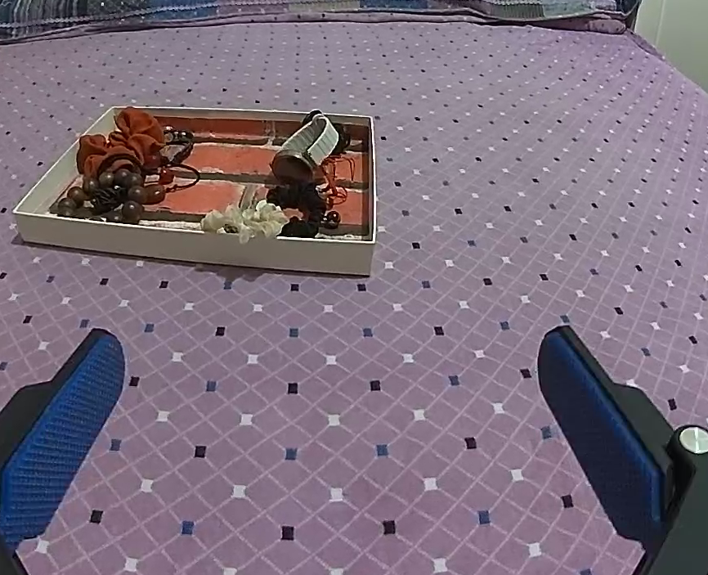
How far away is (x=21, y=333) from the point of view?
32.8 centimetres

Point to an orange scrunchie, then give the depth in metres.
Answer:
(118, 149), 0.473 metres

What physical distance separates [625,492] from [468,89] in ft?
2.443

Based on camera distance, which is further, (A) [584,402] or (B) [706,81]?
(B) [706,81]

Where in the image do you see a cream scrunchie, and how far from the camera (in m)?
(244, 217), 0.389 m

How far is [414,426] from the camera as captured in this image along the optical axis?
0.306m

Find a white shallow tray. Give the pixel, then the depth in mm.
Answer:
(196, 250), 400 mm

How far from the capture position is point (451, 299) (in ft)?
1.306

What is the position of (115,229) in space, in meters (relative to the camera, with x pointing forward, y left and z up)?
(0.390, 0.200, 0.043)

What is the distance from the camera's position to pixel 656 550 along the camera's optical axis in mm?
55

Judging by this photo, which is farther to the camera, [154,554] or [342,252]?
[342,252]

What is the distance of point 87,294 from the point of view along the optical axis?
0.370 metres

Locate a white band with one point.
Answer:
[311, 145]

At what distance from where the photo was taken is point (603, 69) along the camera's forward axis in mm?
878

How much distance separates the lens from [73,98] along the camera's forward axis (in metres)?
0.666

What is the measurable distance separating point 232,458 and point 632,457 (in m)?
0.247

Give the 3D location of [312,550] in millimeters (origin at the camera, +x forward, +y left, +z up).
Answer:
(243, 19, -142)

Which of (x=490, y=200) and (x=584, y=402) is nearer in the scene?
(x=584, y=402)

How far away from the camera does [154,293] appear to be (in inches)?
14.91

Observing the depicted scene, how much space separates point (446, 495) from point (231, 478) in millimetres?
121

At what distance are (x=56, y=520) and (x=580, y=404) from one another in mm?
275
